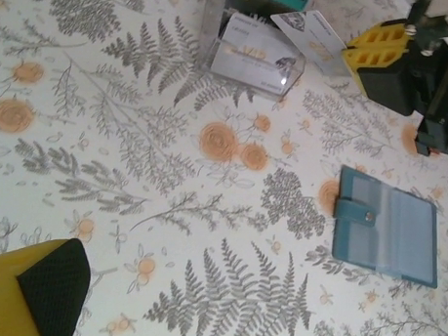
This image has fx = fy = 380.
how far ahead along the gripper direction is the card located at <306, 36>
(in cm) Digits only. 26.6
Is the target, the card located at <306, 36>, left or right of where the fingers are? right
